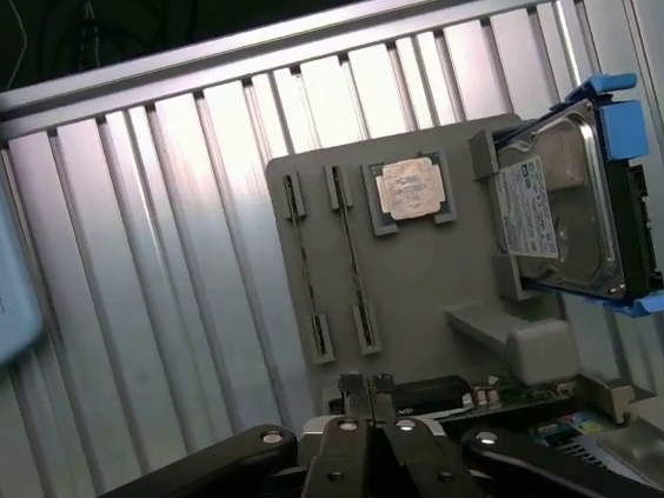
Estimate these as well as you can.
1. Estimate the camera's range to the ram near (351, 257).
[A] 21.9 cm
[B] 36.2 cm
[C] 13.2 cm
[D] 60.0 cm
B
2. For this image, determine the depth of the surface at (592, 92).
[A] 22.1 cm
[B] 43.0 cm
A
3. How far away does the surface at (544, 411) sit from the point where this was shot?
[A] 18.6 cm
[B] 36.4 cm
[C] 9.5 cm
B
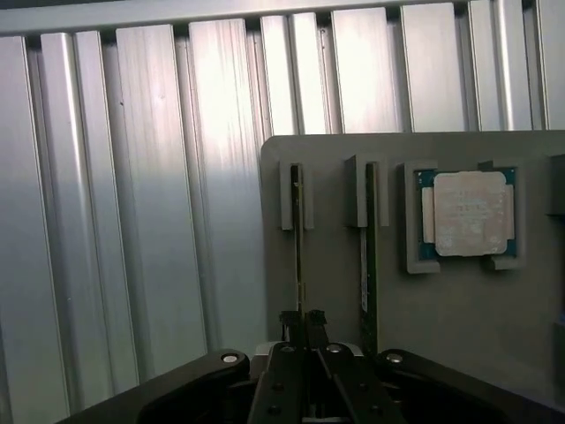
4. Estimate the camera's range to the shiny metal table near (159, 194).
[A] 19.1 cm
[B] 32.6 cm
A
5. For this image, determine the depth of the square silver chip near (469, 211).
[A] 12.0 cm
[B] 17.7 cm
B
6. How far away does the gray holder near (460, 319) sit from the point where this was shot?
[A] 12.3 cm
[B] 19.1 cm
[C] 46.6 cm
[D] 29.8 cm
B
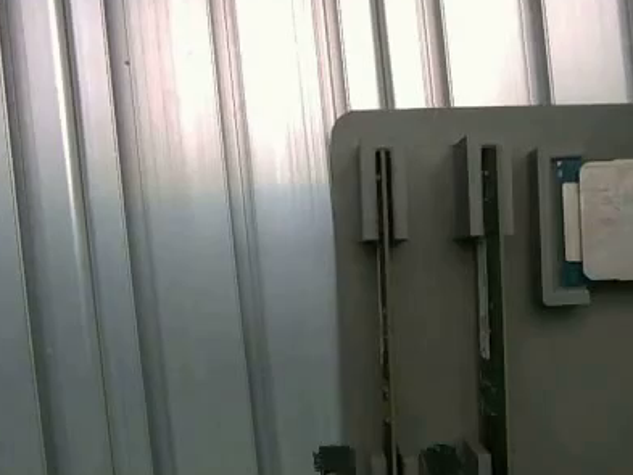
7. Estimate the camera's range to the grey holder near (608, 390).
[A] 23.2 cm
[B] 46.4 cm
A
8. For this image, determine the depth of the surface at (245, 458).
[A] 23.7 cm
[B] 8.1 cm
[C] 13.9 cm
A
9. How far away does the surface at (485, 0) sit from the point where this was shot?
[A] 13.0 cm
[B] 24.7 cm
B
